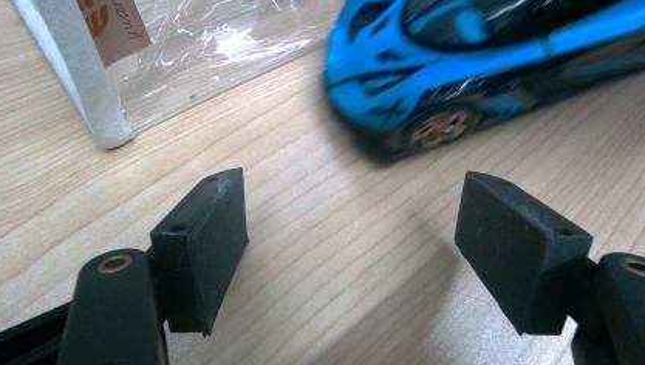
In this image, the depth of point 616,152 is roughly 13cm.
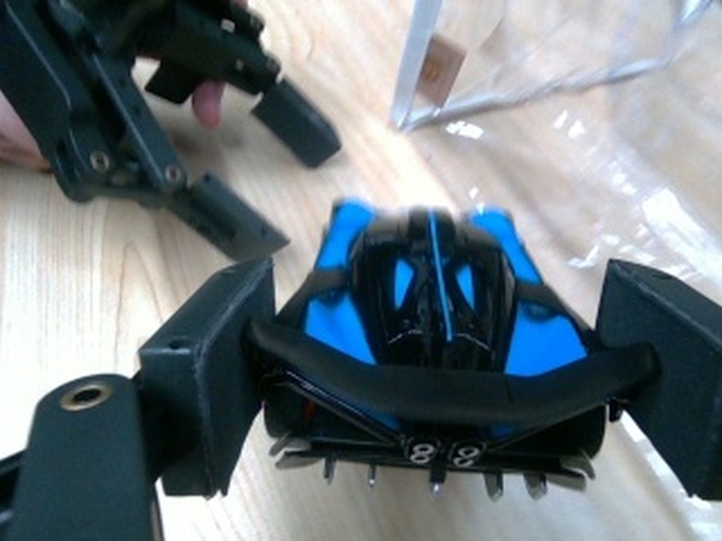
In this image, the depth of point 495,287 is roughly 9cm.
